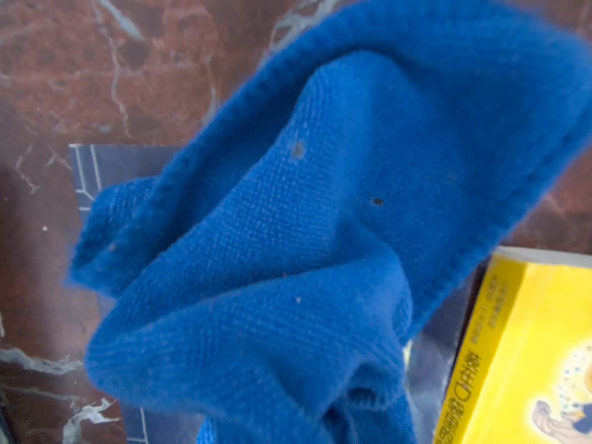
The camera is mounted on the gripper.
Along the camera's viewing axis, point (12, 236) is 93 mm out.
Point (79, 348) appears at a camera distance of 105 mm.
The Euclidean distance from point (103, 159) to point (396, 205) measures 98 mm.
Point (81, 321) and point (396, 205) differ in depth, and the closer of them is point (396, 205).
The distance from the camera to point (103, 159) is 85 mm.
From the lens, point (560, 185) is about 86 mm away.
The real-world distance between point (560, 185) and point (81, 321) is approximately 187 mm.
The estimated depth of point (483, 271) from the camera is 93 mm.
